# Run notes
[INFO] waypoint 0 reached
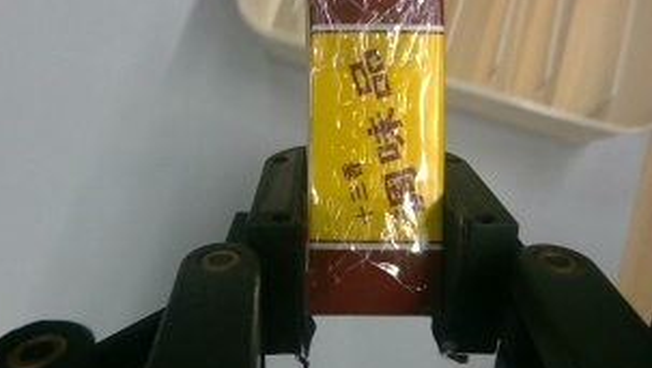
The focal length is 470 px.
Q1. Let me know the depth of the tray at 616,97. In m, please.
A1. The depth is 0.267 m.

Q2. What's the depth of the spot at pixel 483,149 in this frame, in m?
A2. Approximately 0.282 m.

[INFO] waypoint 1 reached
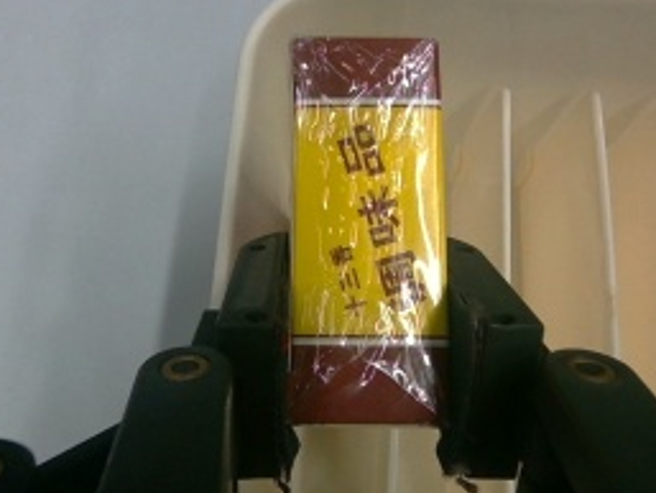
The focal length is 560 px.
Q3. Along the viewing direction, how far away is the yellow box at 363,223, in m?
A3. About 0.076 m.

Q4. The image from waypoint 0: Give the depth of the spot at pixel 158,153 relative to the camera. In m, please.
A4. The camera is 0.287 m from the spot at pixel 158,153.

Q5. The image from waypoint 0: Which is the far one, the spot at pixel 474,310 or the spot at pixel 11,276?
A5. The spot at pixel 11,276 is the farther one.

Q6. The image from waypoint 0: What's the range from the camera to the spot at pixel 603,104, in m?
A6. It's 0.271 m away.

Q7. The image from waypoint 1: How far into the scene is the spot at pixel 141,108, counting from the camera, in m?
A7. Close to 0.233 m.

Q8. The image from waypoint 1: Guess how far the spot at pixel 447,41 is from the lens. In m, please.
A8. The depth is 0.149 m.

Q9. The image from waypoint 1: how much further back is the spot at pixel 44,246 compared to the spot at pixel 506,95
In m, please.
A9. 0.049 m.

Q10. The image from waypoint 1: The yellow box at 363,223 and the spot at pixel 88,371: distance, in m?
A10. It's about 0.166 m.

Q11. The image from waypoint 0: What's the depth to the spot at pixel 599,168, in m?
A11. It's roughly 0.279 m from the lens.

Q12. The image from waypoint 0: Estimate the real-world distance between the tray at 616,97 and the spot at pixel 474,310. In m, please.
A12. That's roughly 0.245 m.

